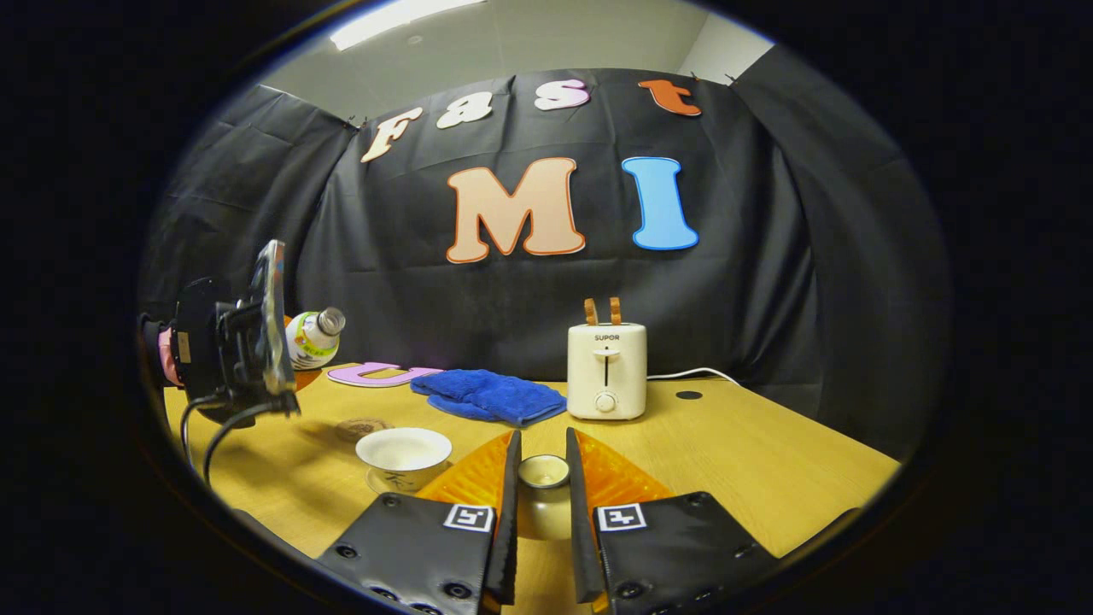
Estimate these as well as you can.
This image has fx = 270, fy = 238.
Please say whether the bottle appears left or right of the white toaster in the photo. Left
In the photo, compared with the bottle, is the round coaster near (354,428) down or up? Down
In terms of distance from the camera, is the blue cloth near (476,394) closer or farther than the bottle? Farther
